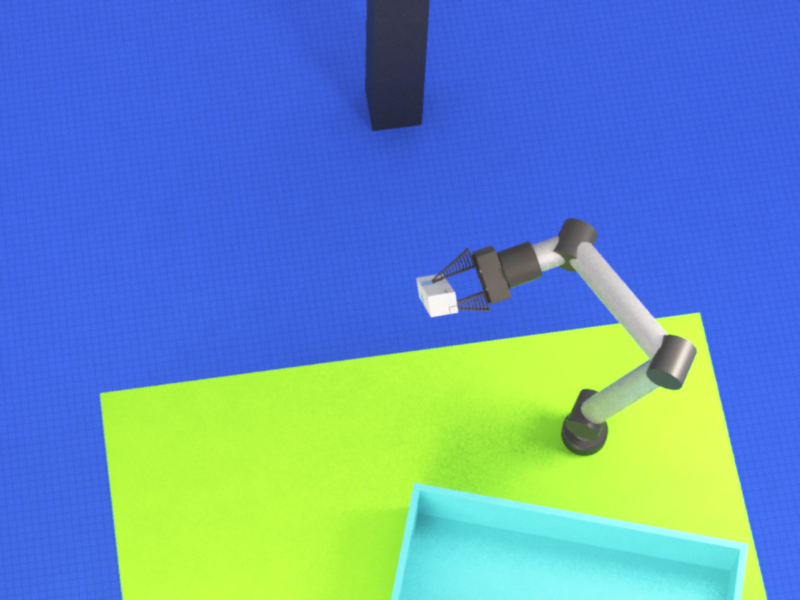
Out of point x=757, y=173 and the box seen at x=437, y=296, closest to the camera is the box seen at x=437, y=296.
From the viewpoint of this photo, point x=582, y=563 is 4.21 metres away.
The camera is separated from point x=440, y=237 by 5.26 metres.
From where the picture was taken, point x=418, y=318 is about 5.18 metres away.
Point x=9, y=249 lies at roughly 5.23 metres from the camera.
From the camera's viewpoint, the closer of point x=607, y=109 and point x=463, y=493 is point x=463, y=493.
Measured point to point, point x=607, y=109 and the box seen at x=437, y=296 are 1.57 metres apart.
